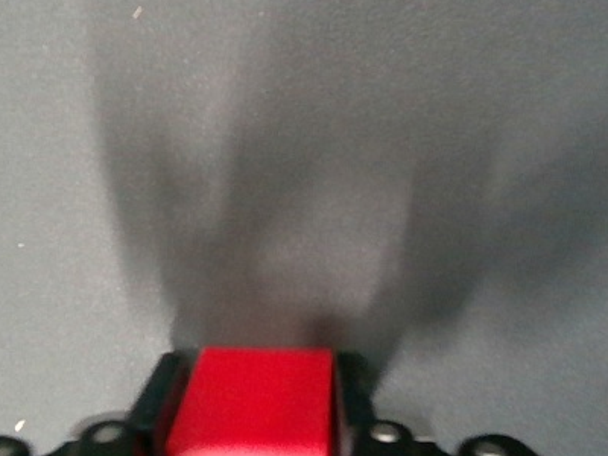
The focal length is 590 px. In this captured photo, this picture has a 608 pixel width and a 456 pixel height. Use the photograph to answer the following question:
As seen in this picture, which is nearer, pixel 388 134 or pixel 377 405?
pixel 388 134

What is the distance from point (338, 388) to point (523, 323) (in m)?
0.05

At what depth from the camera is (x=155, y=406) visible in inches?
5.24

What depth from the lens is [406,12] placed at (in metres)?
0.12

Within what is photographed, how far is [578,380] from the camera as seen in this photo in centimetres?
15.5

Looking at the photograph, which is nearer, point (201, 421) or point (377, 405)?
point (201, 421)

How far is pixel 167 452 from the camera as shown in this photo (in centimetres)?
12.5

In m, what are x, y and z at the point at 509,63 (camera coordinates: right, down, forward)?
(0.044, -0.035, 0.124)

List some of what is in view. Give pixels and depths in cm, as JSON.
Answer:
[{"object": "red cube", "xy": [250, 429], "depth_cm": 12.8}]

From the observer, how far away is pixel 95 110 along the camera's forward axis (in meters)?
0.13

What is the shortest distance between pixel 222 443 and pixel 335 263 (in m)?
0.05

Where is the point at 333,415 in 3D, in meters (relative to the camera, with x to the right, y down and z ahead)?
(0.007, 0.044, 0.141)

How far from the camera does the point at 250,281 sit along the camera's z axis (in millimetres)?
150

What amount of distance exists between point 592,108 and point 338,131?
55mm

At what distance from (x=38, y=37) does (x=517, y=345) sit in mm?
137

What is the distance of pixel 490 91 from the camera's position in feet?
0.42

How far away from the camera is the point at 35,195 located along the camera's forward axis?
0.14 m
